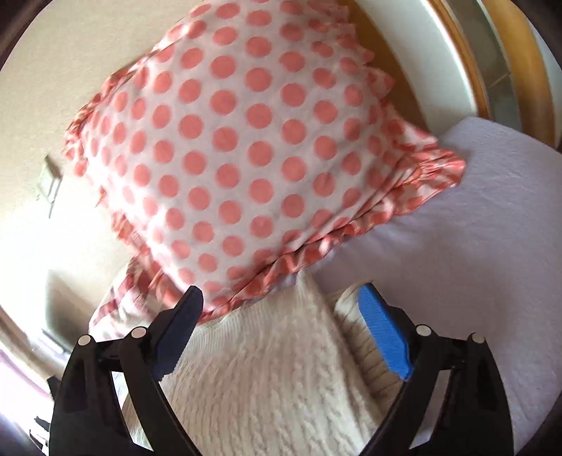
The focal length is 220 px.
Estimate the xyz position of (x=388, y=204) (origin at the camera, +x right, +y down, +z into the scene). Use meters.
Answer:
(0.139, -0.031, 0.254)

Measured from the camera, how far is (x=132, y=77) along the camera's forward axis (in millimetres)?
179

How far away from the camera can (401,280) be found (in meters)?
0.19

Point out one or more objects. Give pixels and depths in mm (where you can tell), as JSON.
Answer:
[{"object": "wall", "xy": [52, 246]}, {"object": "polka-dot cushion", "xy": [238, 158], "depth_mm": 225}, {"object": "cream knit sweater", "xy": [274, 368], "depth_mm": 193}]

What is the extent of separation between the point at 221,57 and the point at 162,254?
0.26m

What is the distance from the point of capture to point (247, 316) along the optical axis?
0.27 metres

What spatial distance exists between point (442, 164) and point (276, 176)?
22.7cm

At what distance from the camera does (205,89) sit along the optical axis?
187 mm

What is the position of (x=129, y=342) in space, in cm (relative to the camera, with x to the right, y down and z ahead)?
(-5.9, 4.4, 6.0)

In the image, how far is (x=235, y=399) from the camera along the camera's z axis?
185 mm

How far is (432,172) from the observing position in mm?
233

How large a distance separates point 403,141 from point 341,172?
0.13 metres

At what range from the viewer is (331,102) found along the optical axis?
0.686ft

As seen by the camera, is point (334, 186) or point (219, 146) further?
point (334, 186)

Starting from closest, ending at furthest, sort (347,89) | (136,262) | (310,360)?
(310,360)
(347,89)
(136,262)

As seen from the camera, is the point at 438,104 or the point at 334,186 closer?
the point at 334,186

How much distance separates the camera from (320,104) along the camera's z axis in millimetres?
209

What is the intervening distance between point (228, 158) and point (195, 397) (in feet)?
1.05
